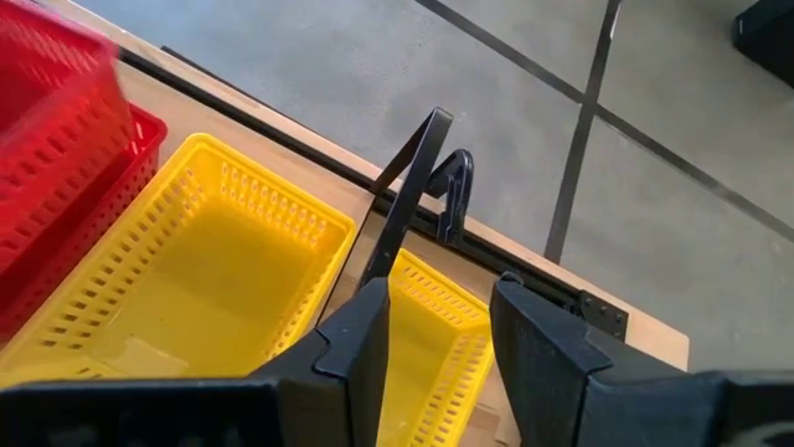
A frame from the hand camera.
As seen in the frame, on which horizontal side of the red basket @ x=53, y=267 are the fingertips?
right
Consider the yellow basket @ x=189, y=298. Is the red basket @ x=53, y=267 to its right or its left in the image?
left
